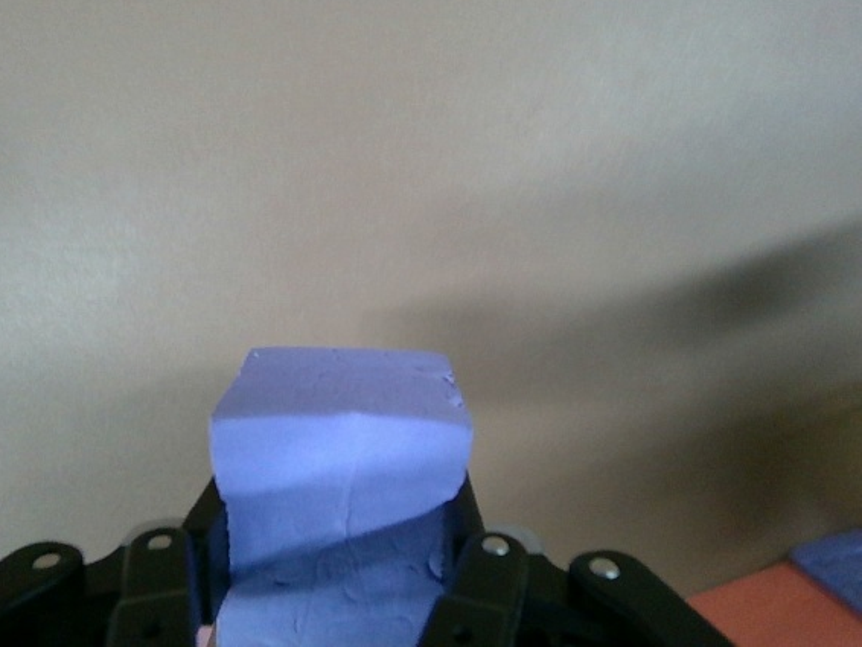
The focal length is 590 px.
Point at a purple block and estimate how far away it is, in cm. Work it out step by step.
Position in the image: (341, 445)
Edge pixels: (224, 497), (451, 497)
Size in the image = 451 - 224 = 227 px
Physical size ≈ 5.1 cm
Distance from the camera = focal length · physical size / size in the image = 590 · 5.1 / 227 = 13.3 cm
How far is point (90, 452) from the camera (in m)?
0.293
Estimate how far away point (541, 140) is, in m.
0.284
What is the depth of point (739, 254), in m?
0.291
